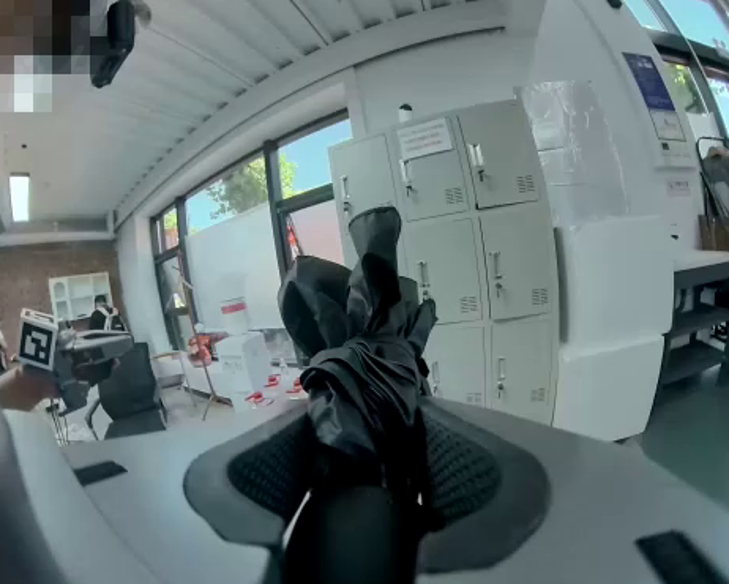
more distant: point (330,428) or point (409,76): point (409,76)
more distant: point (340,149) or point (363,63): point (363,63)
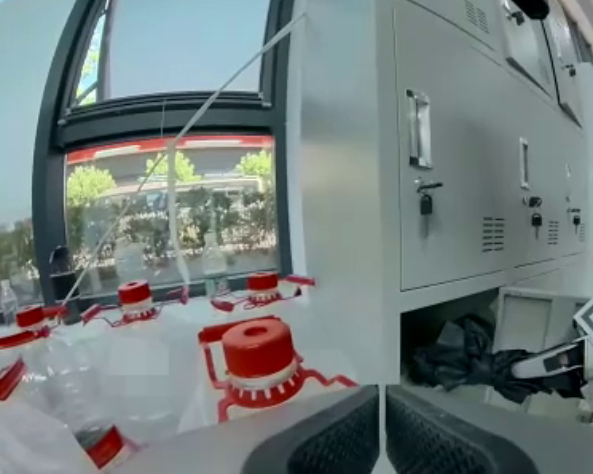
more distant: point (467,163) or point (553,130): point (553,130)
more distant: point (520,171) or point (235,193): point (235,193)
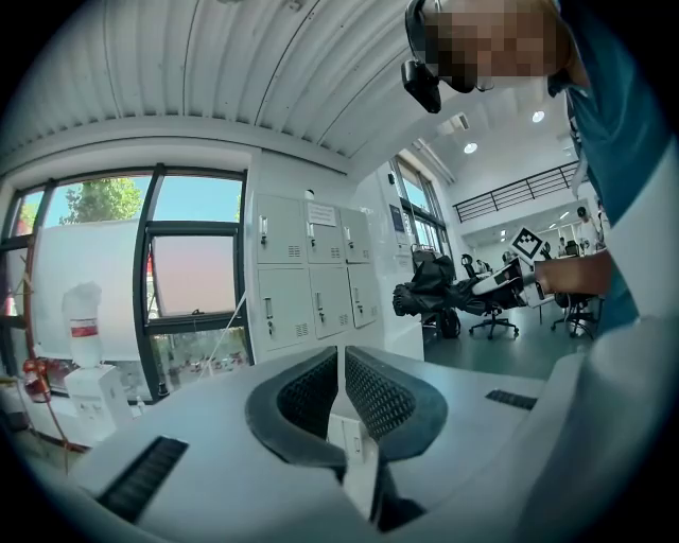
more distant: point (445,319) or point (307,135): point (445,319)
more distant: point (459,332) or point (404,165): point (404,165)
